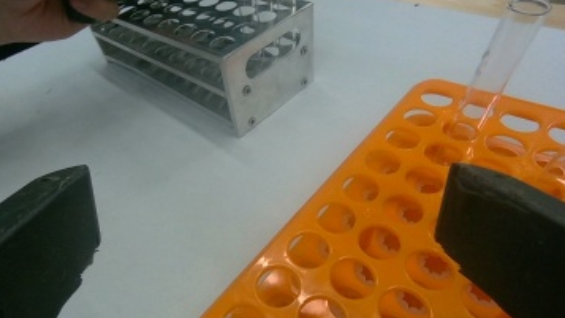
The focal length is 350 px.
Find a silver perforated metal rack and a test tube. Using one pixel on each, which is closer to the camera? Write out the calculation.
Silver perforated metal rack: pixel (216, 41), depth ≈ 25.8 cm
Test tube: pixel (519, 22), depth ≈ 14.2 cm
Comparison: 14.2 < 25.8
Closer to the camera: test tube
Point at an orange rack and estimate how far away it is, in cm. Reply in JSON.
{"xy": [352, 296], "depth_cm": 14.2}
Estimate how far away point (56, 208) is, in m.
0.07
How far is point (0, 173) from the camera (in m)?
0.31
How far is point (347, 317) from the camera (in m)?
0.13
